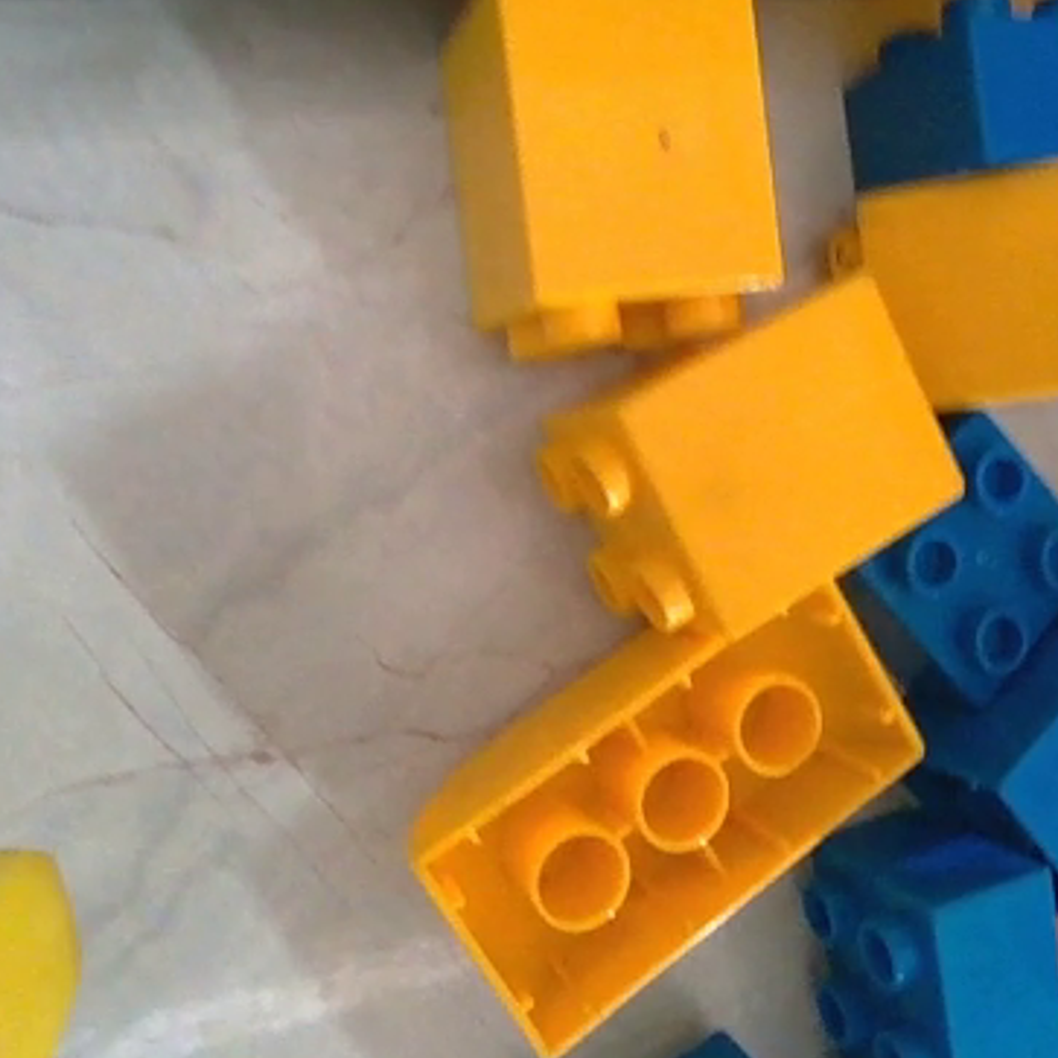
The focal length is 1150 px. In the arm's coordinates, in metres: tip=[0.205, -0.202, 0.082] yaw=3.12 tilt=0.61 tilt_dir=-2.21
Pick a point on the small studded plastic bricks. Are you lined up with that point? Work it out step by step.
Small studded plastic bricks: pixel (709, 476)
Going straight down, the gripper lands at: (472, 777)
Gap right in the image ≈ 0.025 m
Gap up in the image ≈ 0.037 m
Image right, in the arm's axes = (cos(yaw), sin(yaw)) = (cos(3.12), sin(3.12)) = (-1.000, 0.022)
Image up, in the arm's axes = (-sin(yaw), cos(yaw)) = (-0.022, -1.000)
Move = gap right * image right + gap up * image up = 0.025 * (-1.000, 0.022) + 0.037 * (-0.022, -1.000) = (-0.026, -0.036) m
Target = tip + move = (0.205, -0.202) + (-0.026, -0.036) = (0.179, -0.238) m
Distance to move = sqrt((-0.026)^2 + (-0.036)^2) = 0.044 m
Lined up (within 0.02 m)? 0.044 >= 0.02, so no
